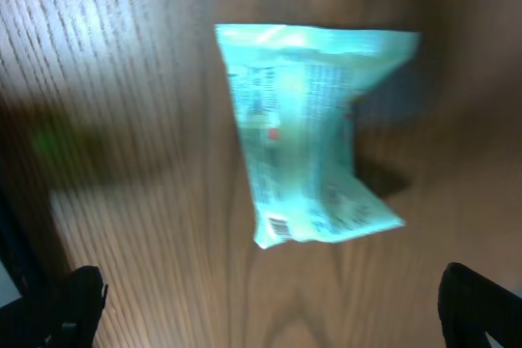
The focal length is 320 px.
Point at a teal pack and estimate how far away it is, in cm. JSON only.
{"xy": [312, 135], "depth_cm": 13.5}
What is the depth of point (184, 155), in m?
0.180
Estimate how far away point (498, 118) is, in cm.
18.3
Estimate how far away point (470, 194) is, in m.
0.205
